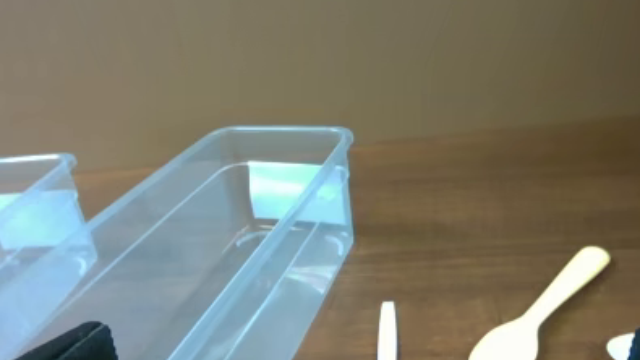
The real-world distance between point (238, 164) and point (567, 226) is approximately 282 mm.
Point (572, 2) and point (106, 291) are 509 mm apart.
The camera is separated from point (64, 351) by 85 mm.
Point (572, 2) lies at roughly 525 mm from the camera.
